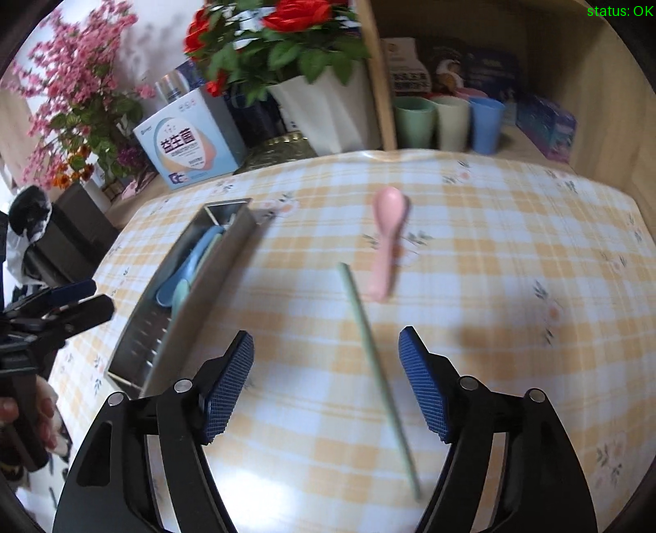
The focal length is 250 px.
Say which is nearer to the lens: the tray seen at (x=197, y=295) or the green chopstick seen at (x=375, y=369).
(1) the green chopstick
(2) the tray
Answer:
(1)
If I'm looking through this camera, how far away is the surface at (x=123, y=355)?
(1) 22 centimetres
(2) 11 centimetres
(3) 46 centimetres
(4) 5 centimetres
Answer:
(1)
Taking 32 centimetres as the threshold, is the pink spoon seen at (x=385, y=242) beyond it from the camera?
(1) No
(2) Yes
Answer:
(1)
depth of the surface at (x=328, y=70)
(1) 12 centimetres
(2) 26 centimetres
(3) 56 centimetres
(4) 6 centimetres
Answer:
(2)
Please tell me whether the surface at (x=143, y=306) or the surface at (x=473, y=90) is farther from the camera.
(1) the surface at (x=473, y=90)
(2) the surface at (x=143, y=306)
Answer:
(1)
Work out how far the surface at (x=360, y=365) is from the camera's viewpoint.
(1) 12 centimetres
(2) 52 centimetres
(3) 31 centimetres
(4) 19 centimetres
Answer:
(4)
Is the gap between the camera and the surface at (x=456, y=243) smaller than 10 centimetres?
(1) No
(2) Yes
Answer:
(1)
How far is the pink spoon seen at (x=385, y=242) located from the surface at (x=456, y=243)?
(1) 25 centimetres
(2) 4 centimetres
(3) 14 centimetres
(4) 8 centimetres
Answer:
(4)
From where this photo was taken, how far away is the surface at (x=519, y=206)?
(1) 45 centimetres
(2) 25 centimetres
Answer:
(2)
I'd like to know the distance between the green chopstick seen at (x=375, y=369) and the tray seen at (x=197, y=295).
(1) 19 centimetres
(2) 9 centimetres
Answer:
(1)
